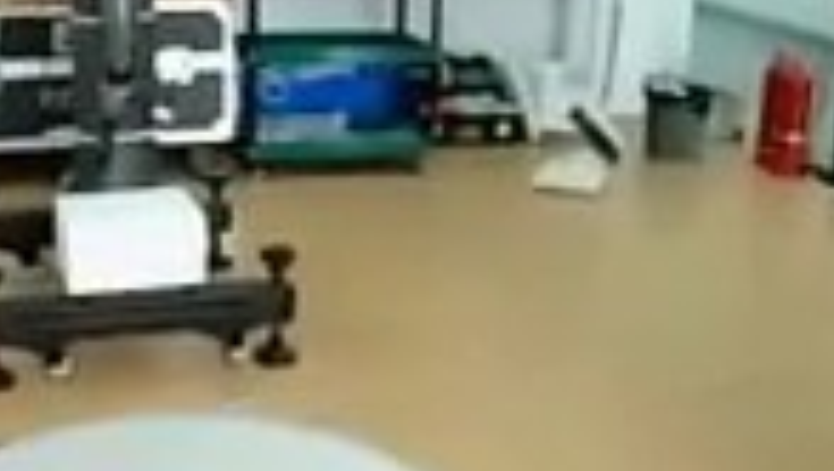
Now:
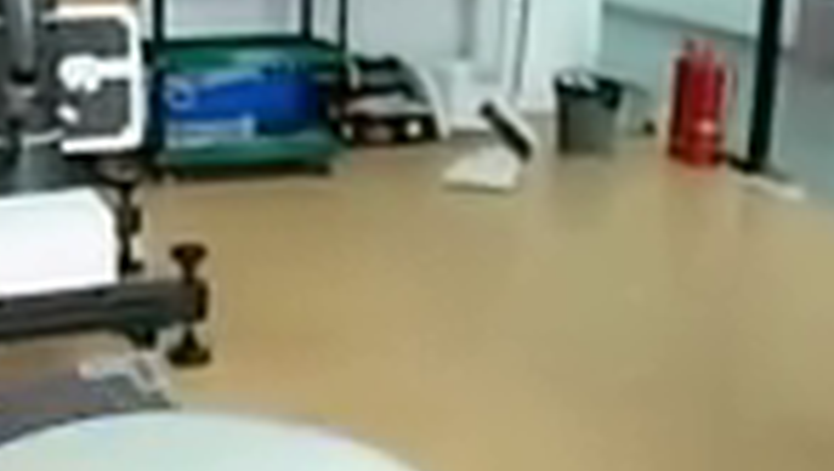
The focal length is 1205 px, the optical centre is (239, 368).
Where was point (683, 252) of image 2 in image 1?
[766, 263]
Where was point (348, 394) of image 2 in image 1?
[429, 399]
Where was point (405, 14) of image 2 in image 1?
[499, 14]
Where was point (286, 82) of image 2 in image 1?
[379, 79]
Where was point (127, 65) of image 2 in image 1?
[221, 58]
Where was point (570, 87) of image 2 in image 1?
[659, 93]
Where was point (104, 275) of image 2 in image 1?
[193, 273]
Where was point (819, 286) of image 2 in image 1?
out of view
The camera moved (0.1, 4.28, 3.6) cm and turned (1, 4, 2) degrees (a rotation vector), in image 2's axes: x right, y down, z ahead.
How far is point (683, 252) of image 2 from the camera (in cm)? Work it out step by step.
Match in image 1: (766, 263)
Lens distortion: too large to triangulate
Estimated depth ≈ 319.5 cm
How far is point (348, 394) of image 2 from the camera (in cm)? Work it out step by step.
Match in image 1: (429, 399)
Lens distortion: small
Corrected for the turn = (429, 399) rotated by (-1, -4, -2) degrees = (345, 415)
Parallax in y = 415 - 394 = 21 px
Pixels from centre = 415 - 368 = 47 px
Depth = (focal length × move down - pixels from centre × move ahead) / parallax = (1205 × 4.28 - 47 × 3.6) / 21 = (5157.4 - 169.2) / 21 = 4988.2 / 21 = 237.5 cm
